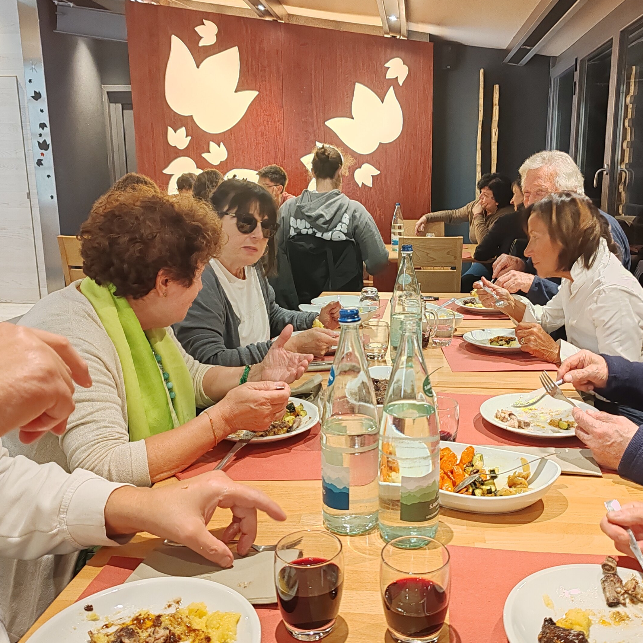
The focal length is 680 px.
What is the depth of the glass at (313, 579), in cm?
76.0
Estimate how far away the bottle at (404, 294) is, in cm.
184.0
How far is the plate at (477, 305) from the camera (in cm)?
254.6
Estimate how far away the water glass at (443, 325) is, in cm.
206.2
